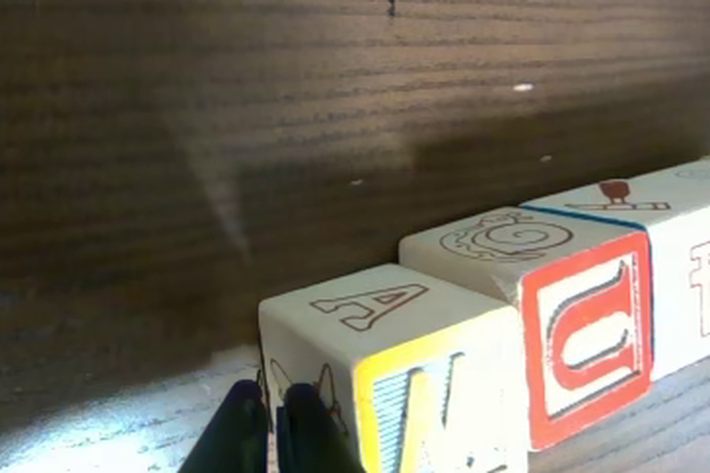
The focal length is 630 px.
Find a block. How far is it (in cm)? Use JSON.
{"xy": [559, 265], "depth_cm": 9.8}
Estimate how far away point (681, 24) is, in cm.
15.8
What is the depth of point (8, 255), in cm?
8.9
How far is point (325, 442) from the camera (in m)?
0.07
